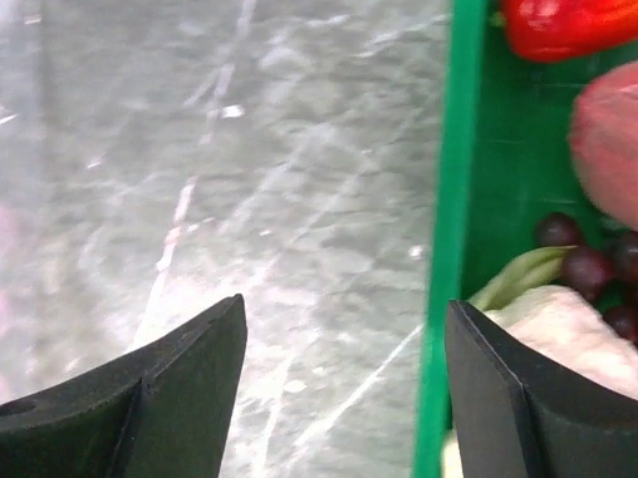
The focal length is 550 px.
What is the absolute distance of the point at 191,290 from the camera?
0.935 feet

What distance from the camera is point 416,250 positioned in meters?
0.264

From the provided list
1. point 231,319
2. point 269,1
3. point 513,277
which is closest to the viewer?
point 231,319

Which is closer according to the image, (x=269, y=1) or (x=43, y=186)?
(x=269, y=1)

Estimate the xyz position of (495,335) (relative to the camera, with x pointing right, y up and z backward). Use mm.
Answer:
(36, -20, -109)

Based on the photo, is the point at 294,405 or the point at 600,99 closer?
the point at 600,99

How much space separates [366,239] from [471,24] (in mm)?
114

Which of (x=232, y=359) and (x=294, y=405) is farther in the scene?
(x=294, y=405)

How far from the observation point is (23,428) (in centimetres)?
6.0

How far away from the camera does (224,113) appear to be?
268 mm

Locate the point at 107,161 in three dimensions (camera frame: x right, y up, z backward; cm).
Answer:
(-10.4, 3.9, -28.1)

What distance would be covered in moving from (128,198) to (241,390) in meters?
0.114

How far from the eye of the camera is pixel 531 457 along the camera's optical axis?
0.071 metres

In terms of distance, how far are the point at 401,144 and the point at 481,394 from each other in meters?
0.173

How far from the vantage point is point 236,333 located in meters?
0.143

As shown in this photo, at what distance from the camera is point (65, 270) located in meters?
0.293

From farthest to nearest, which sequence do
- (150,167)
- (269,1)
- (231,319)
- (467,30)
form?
1. (150,167)
2. (269,1)
3. (467,30)
4. (231,319)

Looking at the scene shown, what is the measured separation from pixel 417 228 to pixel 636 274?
9.8 cm

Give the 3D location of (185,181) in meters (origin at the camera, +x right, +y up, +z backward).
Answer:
(-0.065, 0.028, -0.276)

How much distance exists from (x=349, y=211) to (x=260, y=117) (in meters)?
0.062

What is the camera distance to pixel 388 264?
26.8 cm

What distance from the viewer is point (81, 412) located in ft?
0.240

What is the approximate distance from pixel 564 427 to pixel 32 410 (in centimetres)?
6.8
